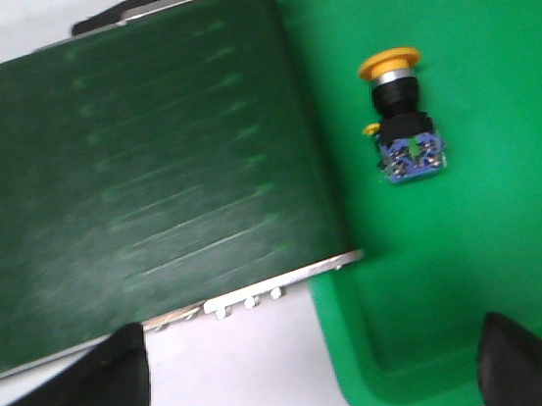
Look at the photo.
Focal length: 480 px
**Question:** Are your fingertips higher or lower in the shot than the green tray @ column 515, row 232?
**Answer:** lower

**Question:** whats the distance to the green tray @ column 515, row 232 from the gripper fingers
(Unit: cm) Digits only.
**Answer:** 23.0

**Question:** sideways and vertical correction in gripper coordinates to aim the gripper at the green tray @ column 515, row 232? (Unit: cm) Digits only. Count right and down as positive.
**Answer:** [12.5, 4.2]

